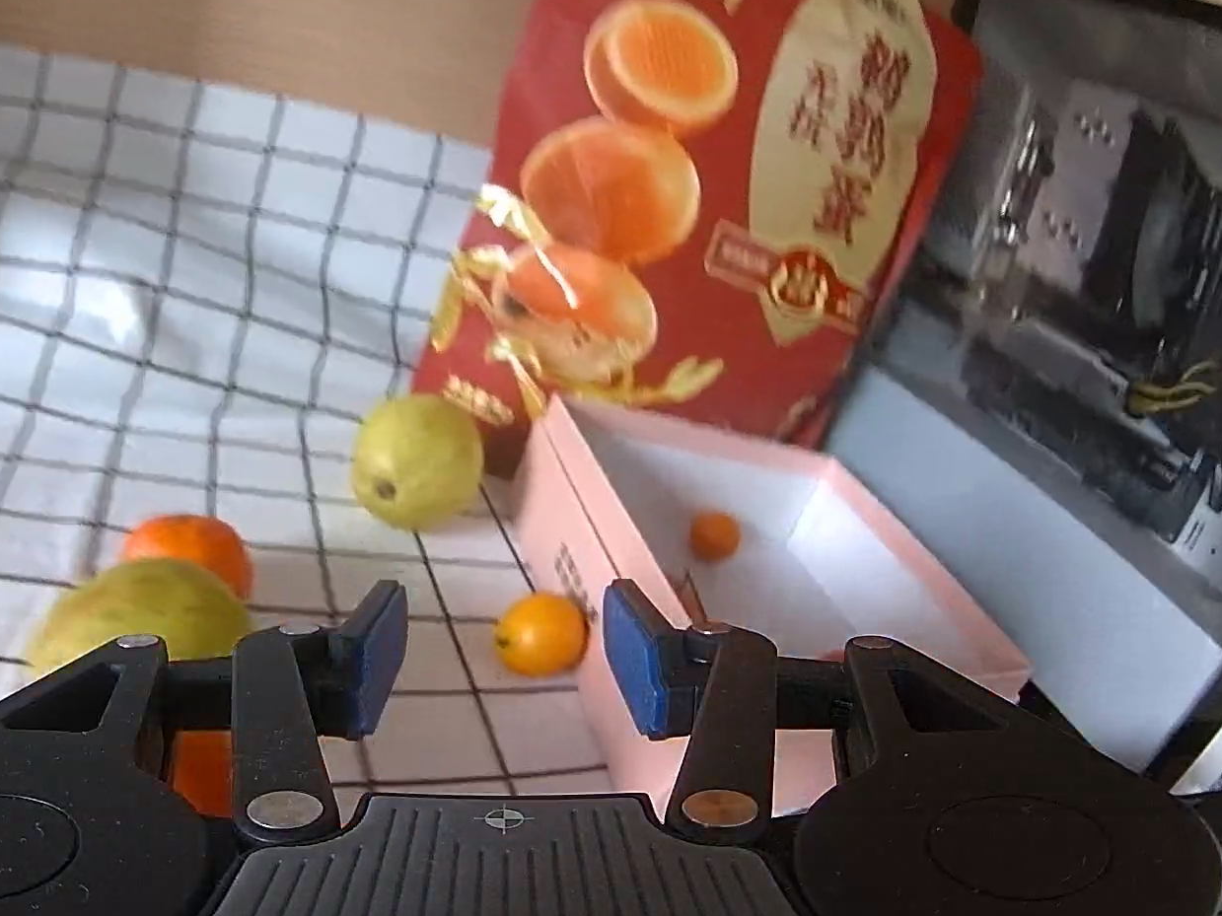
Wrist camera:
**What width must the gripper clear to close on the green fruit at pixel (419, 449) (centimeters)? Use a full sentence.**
The green fruit at pixel (419, 449) is approximately 5.7 centimeters in width.

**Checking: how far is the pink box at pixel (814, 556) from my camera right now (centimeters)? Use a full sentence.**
From the viewpoint of this photo, the pink box at pixel (814, 556) is 42.9 centimeters away.

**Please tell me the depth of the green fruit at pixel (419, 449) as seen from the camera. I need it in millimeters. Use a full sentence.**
From where the picture was taken, the green fruit at pixel (419, 449) is about 316 millimeters away.

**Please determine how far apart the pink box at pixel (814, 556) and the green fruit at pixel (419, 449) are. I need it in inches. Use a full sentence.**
From the pink box at pixel (814, 556) to the green fruit at pixel (419, 449) it is 10.5 inches.

